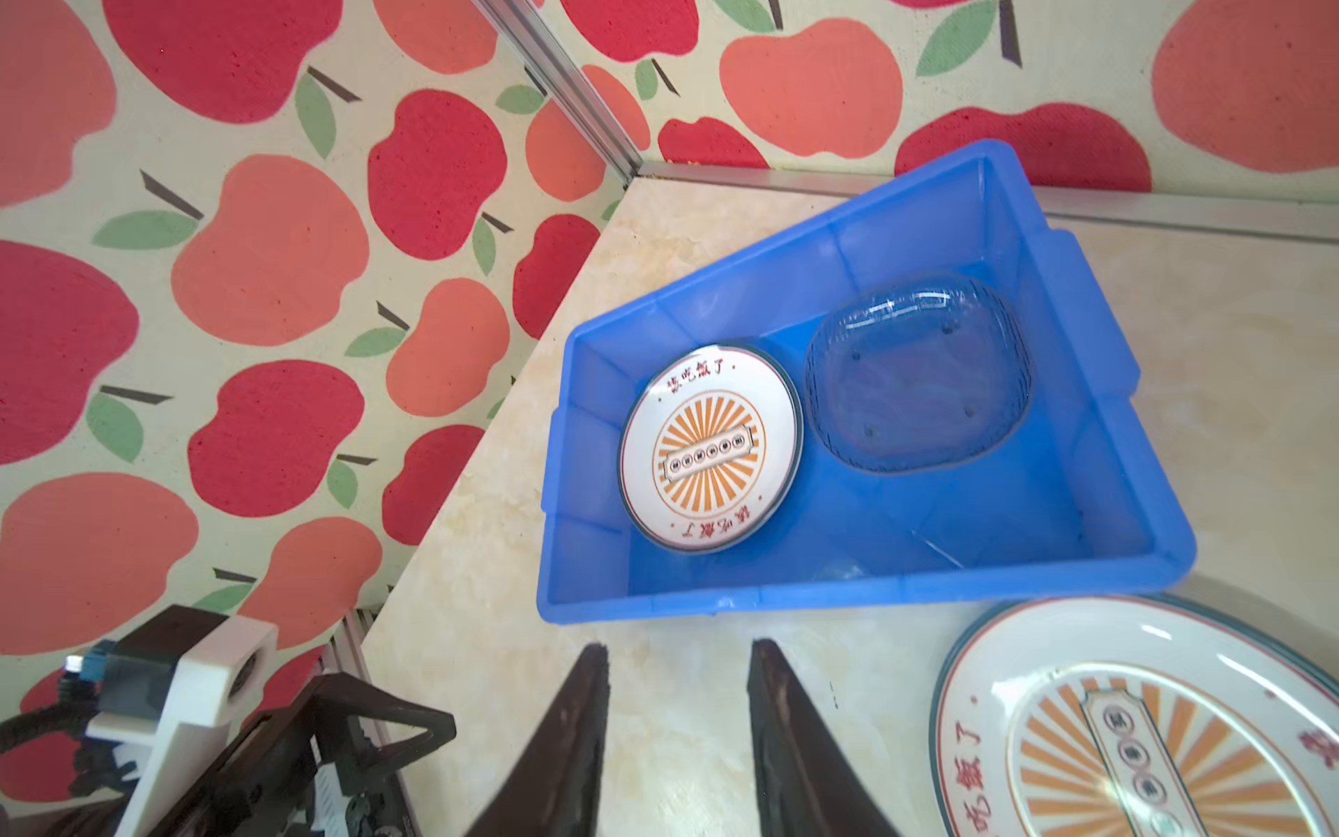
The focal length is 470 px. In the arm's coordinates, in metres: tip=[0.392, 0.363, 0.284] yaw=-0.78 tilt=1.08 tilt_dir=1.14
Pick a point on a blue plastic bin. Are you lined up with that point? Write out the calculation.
Blue plastic bin: pixel (1057, 515)
Where the gripper would land if lowered straight down: (897, 673)
Error right in the image ≈ 0.107 m
Error up in the image ≈ 0.075 m
Image right, in the arm's axes = (cos(yaw), sin(yaw)) = (cos(-0.78), sin(-0.78)) = (0.711, -0.703)
Image up, in the arm's axes = (-sin(yaw), cos(yaw)) = (0.703, 0.711)
Move = error right × image right + error up × image up = 0.107 × (0.711, -0.703) + 0.075 × (0.703, 0.711) = (0.129, -0.022) m
Goal = tip + move = (0.392, 0.363) + (0.129, -0.022) = (0.521, 0.341) m
Length of the move = √(0.129² + (-0.022)²) = 0.131 m
Lined up (within 0.02 m)? 0.131 ≥ 0.02, so no
